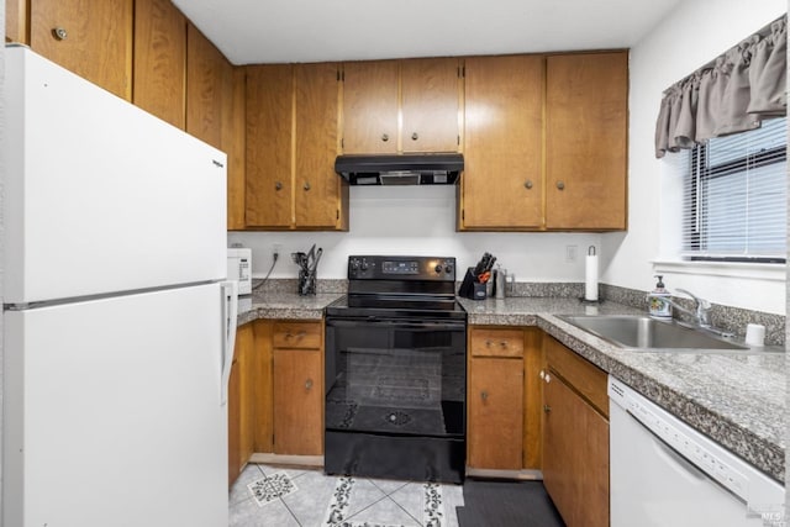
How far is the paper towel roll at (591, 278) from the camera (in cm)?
216.6
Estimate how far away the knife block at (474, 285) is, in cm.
228.5
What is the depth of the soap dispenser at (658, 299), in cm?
165.5
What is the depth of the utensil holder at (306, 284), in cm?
242.6
